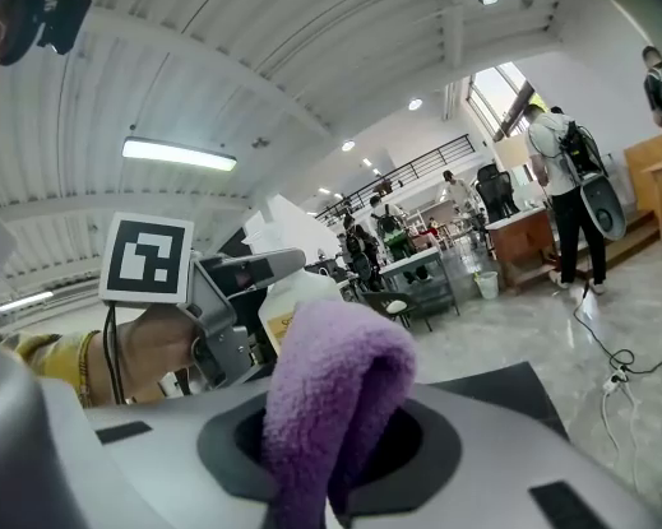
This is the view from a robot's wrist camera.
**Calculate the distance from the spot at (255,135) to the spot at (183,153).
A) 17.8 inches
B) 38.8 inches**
B

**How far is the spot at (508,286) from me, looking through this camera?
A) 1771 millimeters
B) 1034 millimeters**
A

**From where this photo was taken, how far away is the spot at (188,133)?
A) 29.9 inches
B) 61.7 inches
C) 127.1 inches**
B

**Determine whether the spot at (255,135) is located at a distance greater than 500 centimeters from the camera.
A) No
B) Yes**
A

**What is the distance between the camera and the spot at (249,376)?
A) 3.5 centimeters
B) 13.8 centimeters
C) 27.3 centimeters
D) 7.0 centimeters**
C

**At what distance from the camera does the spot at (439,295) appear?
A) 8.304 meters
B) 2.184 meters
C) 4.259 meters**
B

